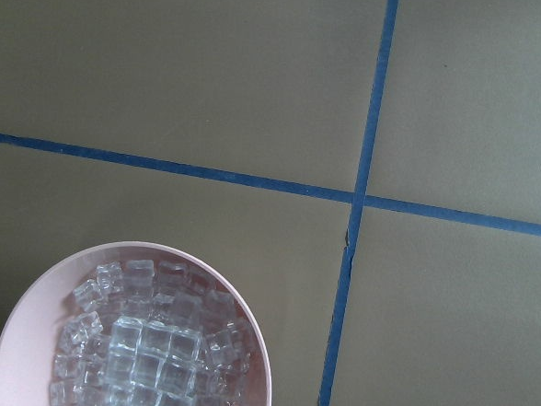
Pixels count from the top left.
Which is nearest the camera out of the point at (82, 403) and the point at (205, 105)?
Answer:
point at (82, 403)
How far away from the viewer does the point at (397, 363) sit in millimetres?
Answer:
378
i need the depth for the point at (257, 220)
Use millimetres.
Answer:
396
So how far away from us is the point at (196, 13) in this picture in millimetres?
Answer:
414
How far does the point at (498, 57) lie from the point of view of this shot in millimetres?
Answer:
385
